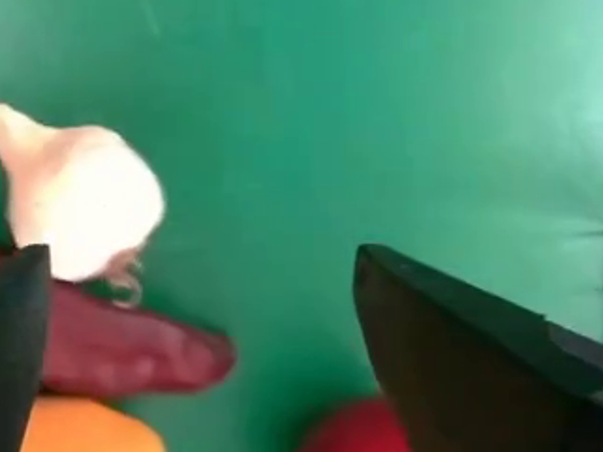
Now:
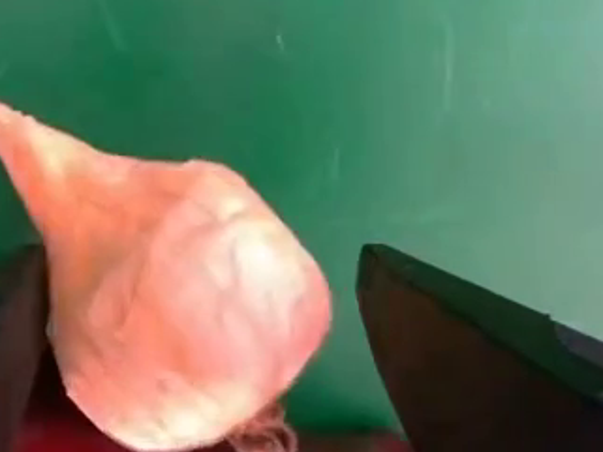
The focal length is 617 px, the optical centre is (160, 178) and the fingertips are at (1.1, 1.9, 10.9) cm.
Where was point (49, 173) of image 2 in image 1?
[13, 137]
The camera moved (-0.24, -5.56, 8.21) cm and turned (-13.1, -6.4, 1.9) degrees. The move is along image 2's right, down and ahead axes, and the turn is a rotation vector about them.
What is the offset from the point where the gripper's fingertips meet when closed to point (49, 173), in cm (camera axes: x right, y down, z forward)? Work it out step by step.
In image 1: (13, 137)
Lens distortion: small
Without the rotation = (13, 137) rotated by (13.1, 6.4, -1.9) degrees = (76, -3)
Parallax in y = -3 - 173 = -176 px
Pixels from centre = -3 - 178 = -181 px
Depth = (focal length * move down - pixels from centre * move ahead) / parallax = (617 * (-5.56) - (-181) * 8.21) / (-176) = (-3430.52 - (-1486.01)) / (-176) = -1944.51 / (-176) = 11.0 cm
Right of the camera = (x - centre x) * depth / focal length = (49 - 160) * 11.0 / 617 = -2.0 cm
Down from the camera = (y - centre y) * depth / focal length = (173 - 178) * 11.0 / 617 = -0.1 cm
Offset = (right, down, depth) - fingertips = (-2.0, -0.1, 11.0) - (1.1, 1.9, 10.9) = (-3.1, -2.0, 0.1) cm
Between the fingers? maybe
